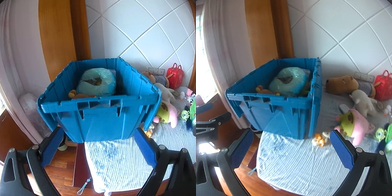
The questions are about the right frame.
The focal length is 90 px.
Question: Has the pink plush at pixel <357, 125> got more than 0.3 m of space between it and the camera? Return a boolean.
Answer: True

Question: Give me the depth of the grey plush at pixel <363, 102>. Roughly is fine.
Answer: Roughly 51 cm.

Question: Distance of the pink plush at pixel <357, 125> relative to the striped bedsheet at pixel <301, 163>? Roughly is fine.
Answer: Roughly 33 cm.

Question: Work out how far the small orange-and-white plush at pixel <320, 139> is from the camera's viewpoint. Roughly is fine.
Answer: Roughly 42 cm.

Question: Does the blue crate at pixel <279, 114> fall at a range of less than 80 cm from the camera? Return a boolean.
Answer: True

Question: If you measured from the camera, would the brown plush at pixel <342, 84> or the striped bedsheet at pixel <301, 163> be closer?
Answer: The striped bedsheet.

